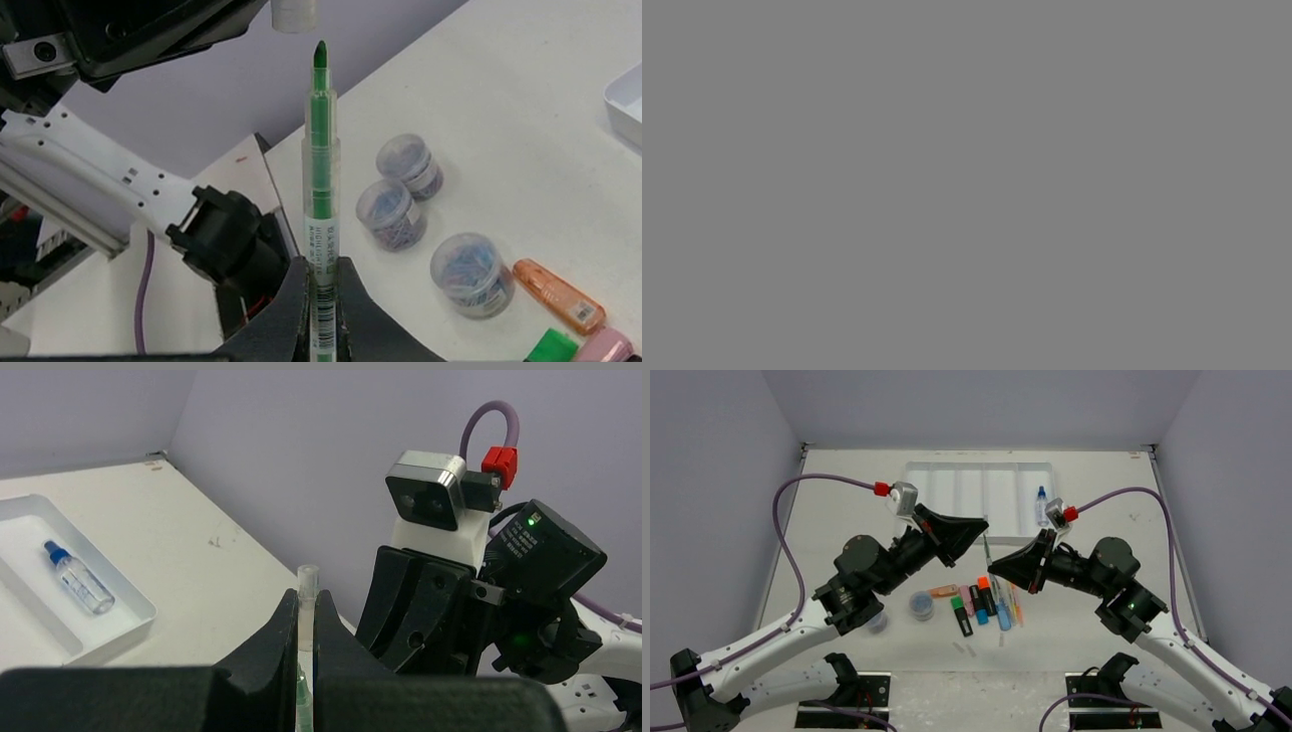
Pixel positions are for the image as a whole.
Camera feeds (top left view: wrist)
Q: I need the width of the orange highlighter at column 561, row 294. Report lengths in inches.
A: Somewhere near 1.1 inches.
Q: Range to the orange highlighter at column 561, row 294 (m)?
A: Roughly 0.404 meters from the viewpoint.
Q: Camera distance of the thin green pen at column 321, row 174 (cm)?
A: Its depth is about 13.0 centimeters.
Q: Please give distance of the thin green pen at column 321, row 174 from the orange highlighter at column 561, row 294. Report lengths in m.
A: My estimate is 0.344 meters.
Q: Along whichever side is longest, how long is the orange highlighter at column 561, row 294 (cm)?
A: I make the orange highlighter at column 561, row 294 about 8.6 centimeters.
